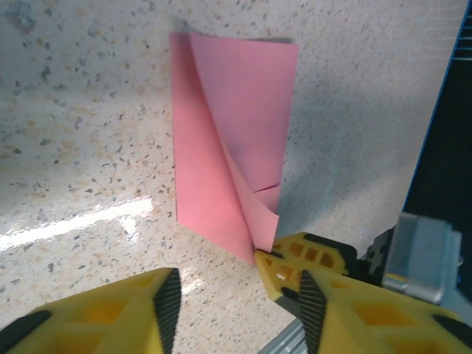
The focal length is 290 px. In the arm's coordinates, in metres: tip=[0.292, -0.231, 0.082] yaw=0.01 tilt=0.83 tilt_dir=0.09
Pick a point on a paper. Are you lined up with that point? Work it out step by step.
Paper: pixel (233, 84)
Spot straight below the gripper: (130, 206)
Offset right in the image: about 0.070 m
Offset up in the image: about 0.051 m
Image right, in the arm's axes = (cos(yaw), sin(yaw)) = (cos(0.01), sin(0.01)) = (1.000, 0.010)
Image up, in the arm's axes = (-sin(yaw), cos(yaw)) = (-0.010, 1.000)
Move = offset right * image right + offset up * image up = 0.070 * (1.000, 0.010) + 0.051 * (-0.010, 1.000) = (0.069, 0.052) m
New position = tip + move = (0.292, -0.231) + (0.069, 0.052) = (0.361, -0.179) m
Distance to move = sqrt(0.069^2 + 0.052^2) = 0.086 m
Lined up (within 0.02 m)? 0.086 >= 0.02, so no
